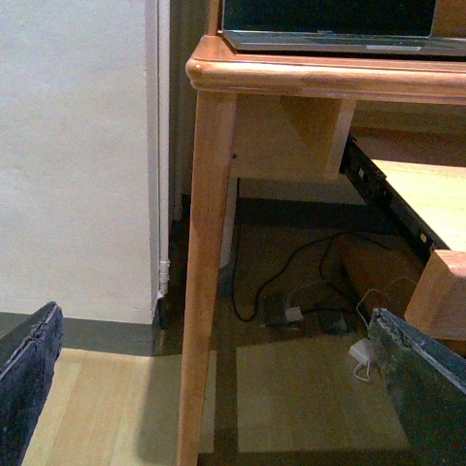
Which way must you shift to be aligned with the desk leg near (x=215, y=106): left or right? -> Right
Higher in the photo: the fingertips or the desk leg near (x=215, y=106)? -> The desk leg near (x=215, y=106)
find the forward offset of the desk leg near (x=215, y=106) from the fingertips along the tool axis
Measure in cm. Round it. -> 30 cm
